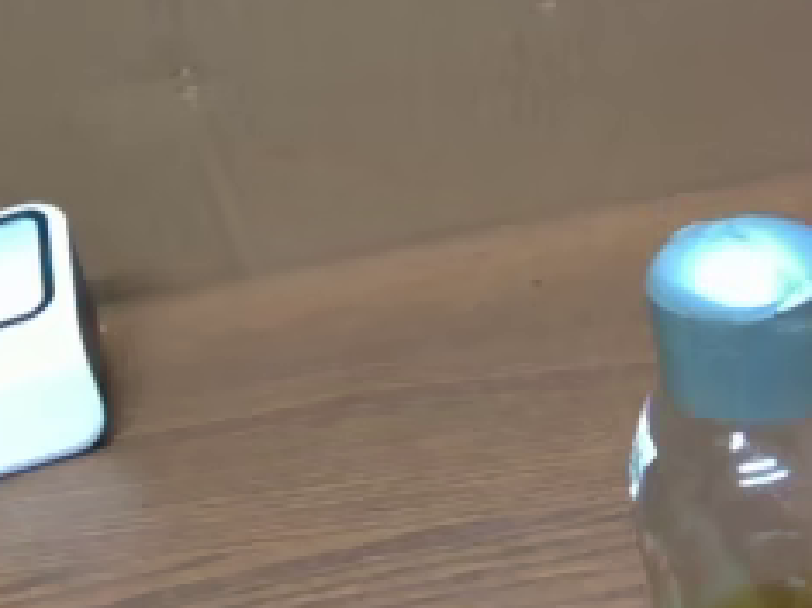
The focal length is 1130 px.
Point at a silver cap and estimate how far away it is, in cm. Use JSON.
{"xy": [748, 291], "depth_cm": 17.8}
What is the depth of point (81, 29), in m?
0.606
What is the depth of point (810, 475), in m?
0.184
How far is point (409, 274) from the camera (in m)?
0.592
